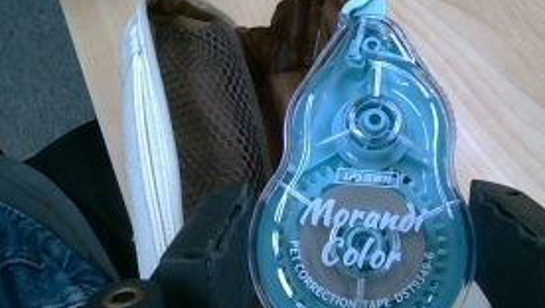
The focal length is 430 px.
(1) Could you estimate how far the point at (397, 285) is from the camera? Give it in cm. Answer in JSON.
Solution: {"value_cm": 8.1}
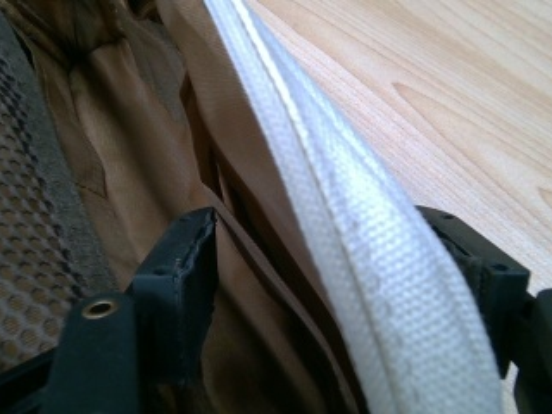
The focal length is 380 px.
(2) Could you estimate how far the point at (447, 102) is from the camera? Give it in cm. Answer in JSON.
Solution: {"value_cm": 16.7}
